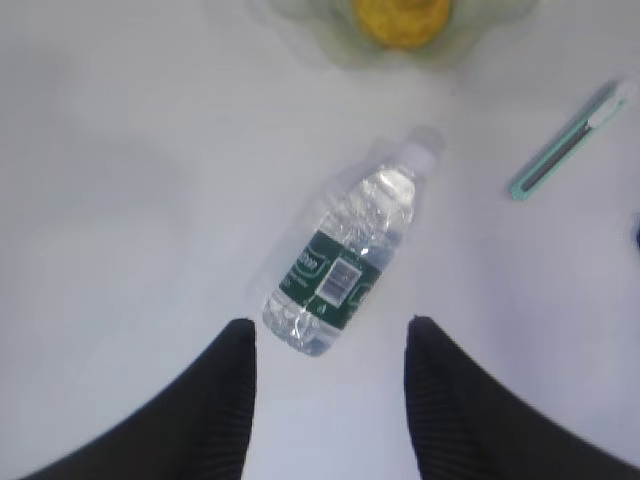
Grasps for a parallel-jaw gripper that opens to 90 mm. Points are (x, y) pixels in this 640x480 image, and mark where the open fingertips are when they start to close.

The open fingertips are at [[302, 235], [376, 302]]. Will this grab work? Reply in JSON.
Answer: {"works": true}

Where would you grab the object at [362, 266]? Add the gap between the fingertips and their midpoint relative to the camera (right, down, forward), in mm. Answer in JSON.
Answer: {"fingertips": [[313, 214], [399, 273]], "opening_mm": 79, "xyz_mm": [27, 15, 376]}

